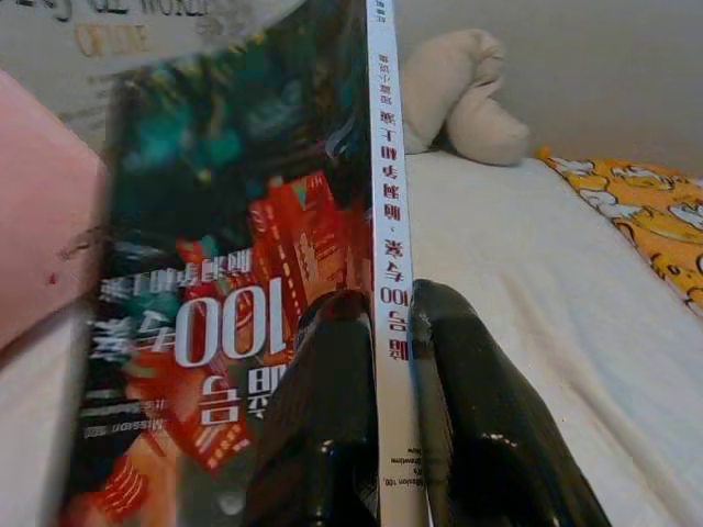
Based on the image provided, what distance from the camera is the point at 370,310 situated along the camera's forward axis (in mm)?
89

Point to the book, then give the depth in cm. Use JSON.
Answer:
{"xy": [231, 275], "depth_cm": 14.3}

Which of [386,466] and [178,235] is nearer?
[386,466]

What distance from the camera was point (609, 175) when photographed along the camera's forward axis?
1036 mm

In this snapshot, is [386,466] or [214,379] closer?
[386,466]

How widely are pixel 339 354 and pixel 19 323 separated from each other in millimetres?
360

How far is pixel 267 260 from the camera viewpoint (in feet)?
0.456

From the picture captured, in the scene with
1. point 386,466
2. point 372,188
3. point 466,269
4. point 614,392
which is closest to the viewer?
point 386,466

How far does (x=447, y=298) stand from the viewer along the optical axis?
0.283 ft

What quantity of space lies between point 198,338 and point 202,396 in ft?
0.060

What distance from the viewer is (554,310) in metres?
0.513

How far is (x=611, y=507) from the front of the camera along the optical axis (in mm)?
300

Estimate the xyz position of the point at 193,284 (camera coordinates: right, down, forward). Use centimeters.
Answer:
(-5.2, 0.8, 14.7)

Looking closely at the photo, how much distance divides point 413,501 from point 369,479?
0.66 inches

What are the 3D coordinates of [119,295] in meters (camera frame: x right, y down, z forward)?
(-0.078, 0.012, 0.149)

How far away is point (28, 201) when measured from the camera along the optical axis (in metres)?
0.339

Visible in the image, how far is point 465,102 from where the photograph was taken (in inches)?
41.28

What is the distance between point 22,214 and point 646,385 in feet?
1.788
